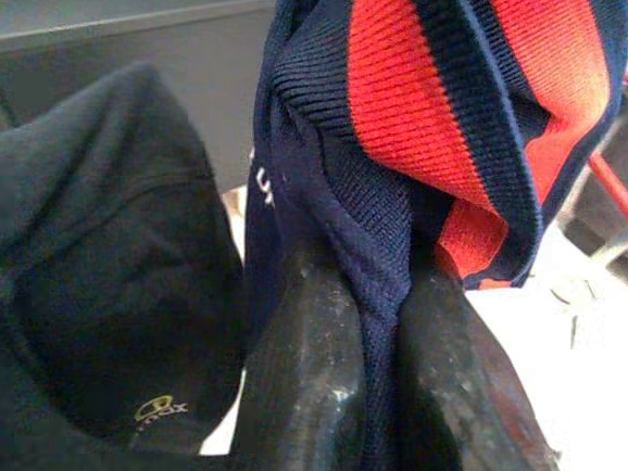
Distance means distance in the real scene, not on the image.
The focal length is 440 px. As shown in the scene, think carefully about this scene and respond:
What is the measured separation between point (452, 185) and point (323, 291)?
0.025 metres

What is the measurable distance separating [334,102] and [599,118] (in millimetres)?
51

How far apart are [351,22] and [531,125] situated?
36mm

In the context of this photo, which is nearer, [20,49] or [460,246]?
[460,246]

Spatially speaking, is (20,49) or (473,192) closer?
(473,192)

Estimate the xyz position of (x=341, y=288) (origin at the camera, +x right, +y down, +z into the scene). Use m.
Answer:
(0.004, 0.008, 0.067)

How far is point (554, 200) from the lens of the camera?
0.092m

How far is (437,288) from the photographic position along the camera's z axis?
2.70 inches

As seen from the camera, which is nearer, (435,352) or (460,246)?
(435,352)

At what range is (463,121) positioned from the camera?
58 mm

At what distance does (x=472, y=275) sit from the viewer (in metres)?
0.088

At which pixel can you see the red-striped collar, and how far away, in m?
(436, 86), 0.058 m

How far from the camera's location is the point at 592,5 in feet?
0.210

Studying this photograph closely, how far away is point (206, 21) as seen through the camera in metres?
0.472

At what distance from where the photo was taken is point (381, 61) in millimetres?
60

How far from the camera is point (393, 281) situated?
67 millimetres

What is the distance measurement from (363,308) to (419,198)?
2.1 centimetres

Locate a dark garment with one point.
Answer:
[89, 251]

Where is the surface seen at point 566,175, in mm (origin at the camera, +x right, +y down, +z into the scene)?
(53, -13, 89)
